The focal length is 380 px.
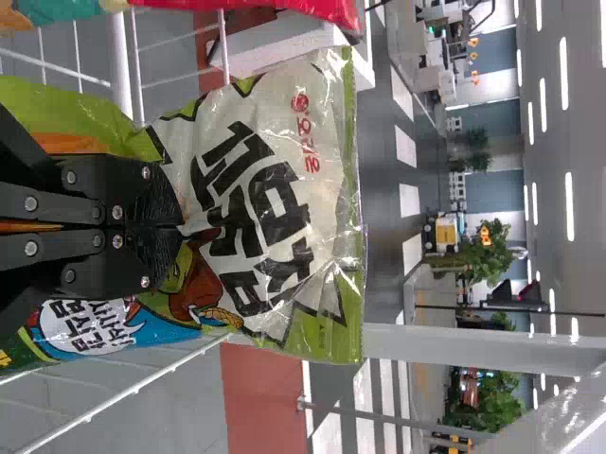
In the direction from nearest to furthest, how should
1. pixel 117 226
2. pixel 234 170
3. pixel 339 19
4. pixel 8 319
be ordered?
pixel 8 319 → pixel 117 226 → pixel 234 170 → pixel 339 19

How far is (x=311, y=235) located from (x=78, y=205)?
92 mm

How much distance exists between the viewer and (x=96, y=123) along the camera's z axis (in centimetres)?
18.7

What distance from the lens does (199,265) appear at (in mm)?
173

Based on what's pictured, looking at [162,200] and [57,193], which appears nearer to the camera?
[57,193]

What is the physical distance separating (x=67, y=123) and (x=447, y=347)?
218 millimetres

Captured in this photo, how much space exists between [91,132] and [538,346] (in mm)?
239

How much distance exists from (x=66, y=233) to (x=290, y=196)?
0.288 feet

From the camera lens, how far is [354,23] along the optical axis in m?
0.22

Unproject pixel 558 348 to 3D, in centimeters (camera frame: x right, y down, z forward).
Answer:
(11.4, 5.7, 16.8)

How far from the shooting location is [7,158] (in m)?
0.10

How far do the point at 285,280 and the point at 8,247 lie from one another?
0.10 meters

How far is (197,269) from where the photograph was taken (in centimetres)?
17.3

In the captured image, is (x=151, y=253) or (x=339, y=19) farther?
(x=339, y=19)

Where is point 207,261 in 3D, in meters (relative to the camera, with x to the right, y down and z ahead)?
(-0.046, 0.017, 0.171)

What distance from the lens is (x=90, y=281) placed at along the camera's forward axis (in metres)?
0.12

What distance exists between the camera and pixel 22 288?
3.98 inches

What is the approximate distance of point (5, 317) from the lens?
9.5cm

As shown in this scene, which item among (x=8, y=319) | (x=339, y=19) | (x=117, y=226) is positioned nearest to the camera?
(x=8, y=319)

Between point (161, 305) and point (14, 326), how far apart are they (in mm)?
79

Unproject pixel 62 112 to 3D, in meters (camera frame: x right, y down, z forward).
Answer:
(-0.118, -0.054, 0.178)

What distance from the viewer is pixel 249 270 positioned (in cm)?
16.7
